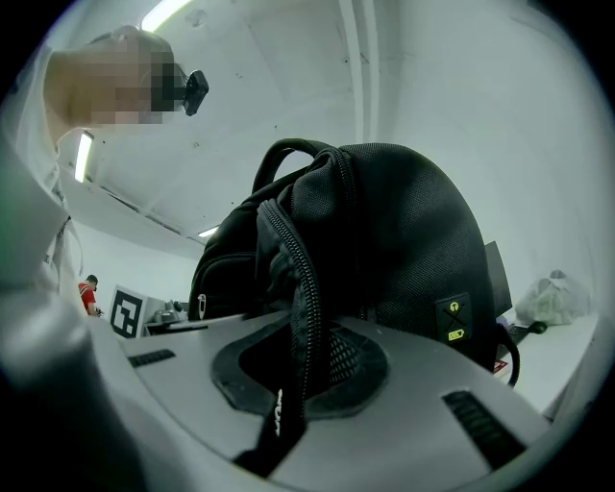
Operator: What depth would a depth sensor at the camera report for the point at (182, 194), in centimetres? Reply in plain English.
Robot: I'd estimate 242 cm.
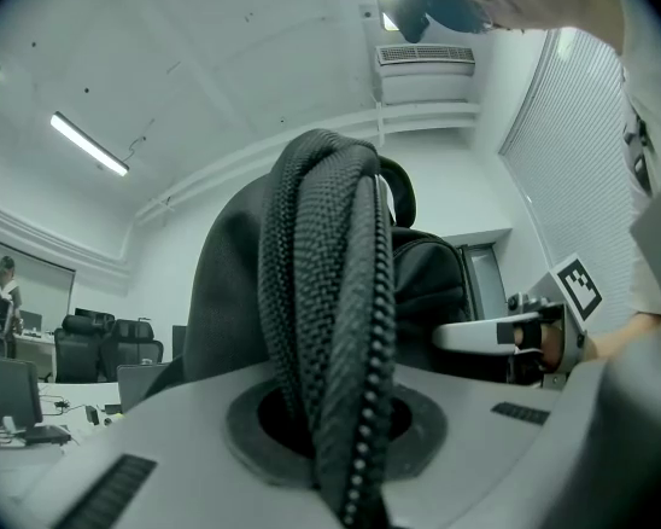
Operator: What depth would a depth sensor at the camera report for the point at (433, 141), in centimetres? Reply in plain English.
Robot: I'd estimate 157 cm.
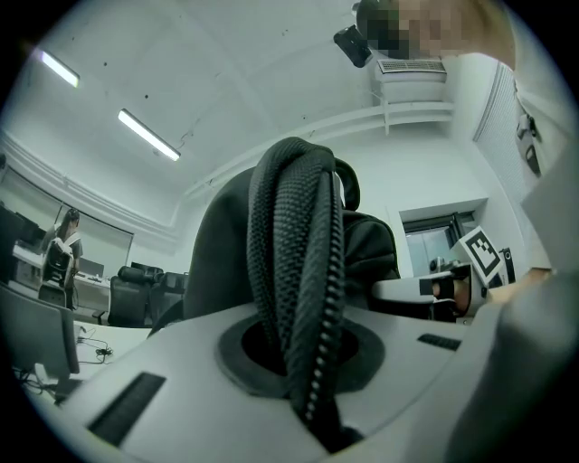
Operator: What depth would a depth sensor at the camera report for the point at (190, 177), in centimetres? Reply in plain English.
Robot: I'd estimate 242 cm.
